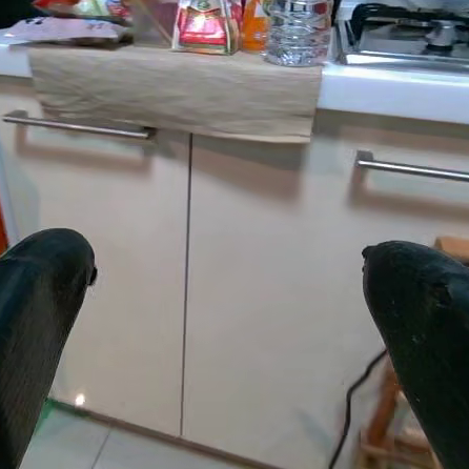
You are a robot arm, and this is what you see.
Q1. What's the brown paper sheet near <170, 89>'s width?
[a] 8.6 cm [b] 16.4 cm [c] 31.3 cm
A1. [a] 8.6 cm

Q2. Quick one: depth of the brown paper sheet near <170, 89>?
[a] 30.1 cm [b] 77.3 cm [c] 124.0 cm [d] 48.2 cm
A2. [d] 48.2 cm

